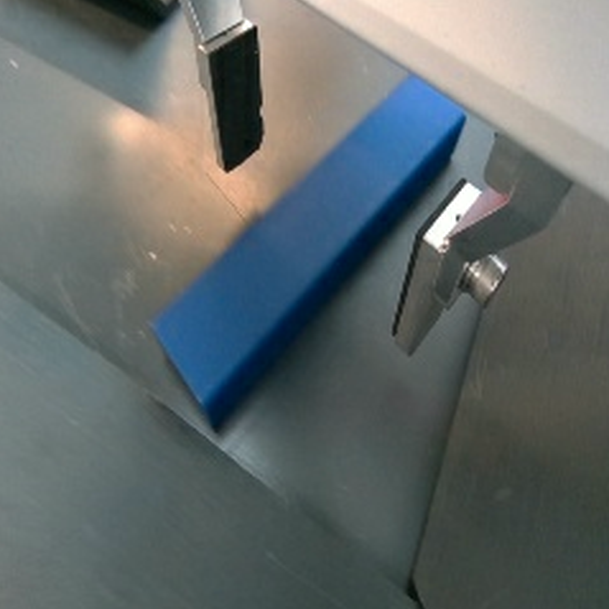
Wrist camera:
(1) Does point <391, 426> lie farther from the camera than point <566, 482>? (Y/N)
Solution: Y
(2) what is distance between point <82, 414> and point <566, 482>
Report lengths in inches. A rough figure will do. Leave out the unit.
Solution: 5
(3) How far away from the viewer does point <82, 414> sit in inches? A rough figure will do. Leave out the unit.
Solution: 5
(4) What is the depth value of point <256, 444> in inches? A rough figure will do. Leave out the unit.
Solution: 6
